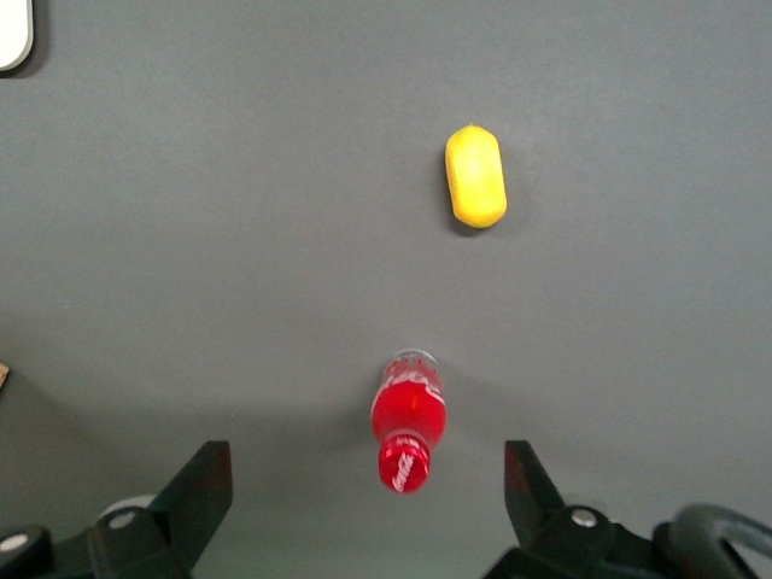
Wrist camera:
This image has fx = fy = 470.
L/R of the bottle at (x=408, y=404) w.r.t. gripper - Right.
remaining TCP advance to the bottle at (x=408, y=404) - 136 millimetres.
